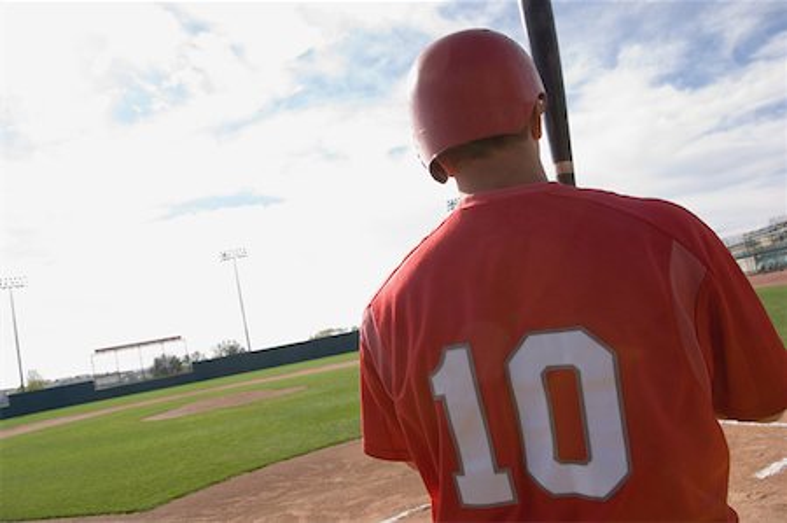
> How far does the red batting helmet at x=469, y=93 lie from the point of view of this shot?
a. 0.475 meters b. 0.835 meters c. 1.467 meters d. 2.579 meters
c
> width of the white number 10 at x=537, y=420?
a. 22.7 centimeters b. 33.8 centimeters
a
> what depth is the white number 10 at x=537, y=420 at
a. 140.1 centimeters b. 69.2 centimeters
a
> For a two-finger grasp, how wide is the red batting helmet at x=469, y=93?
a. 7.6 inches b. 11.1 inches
a
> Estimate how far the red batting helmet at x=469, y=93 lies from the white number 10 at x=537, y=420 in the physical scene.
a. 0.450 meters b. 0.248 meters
a
